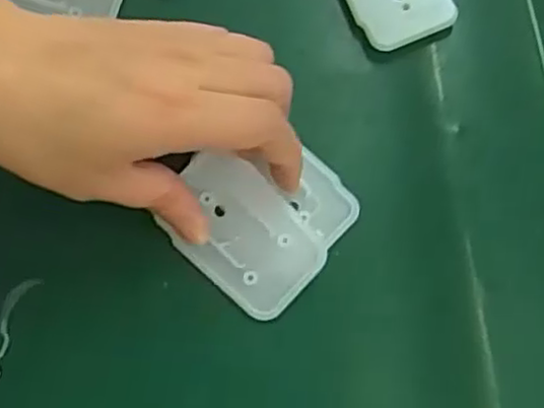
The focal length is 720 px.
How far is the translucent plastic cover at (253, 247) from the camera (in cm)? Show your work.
Edge pixels: (180, 174), (304, 288)
Physical size ≈ 6.9 cm
Size in the image = √((304 - 180)² + (288 - 174)²) = 168 px
Distance = focal length · physical size / size in the image = 720 · 6.9 / 168 = 29.6 cm
